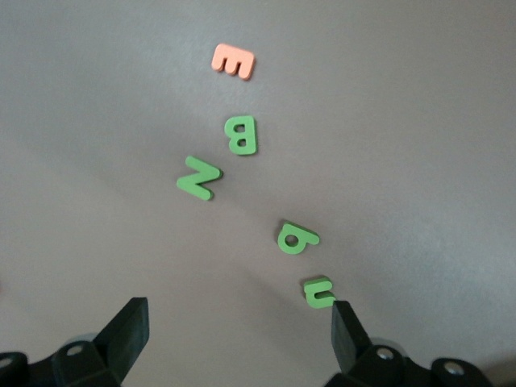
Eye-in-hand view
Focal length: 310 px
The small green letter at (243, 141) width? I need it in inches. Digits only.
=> 0.9
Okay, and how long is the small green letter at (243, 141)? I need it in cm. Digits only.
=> 3.1
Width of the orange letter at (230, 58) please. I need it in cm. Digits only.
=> 2.1
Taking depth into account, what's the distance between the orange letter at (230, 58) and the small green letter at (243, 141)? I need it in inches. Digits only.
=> 2.6
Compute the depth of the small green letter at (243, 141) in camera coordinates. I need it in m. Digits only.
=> 0.264
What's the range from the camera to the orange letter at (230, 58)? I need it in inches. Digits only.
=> 9.8
